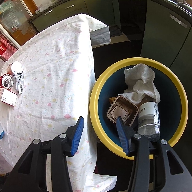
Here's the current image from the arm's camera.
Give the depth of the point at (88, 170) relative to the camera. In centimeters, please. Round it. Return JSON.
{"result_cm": 15}
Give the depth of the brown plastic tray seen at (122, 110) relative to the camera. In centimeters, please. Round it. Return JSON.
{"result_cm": 24}
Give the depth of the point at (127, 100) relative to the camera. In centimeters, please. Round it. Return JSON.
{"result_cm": 22}
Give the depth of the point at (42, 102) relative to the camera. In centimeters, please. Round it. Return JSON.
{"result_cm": 16}
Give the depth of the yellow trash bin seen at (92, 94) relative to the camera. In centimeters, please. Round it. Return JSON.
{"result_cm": 19}
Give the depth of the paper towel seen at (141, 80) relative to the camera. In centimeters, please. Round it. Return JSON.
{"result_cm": 22}
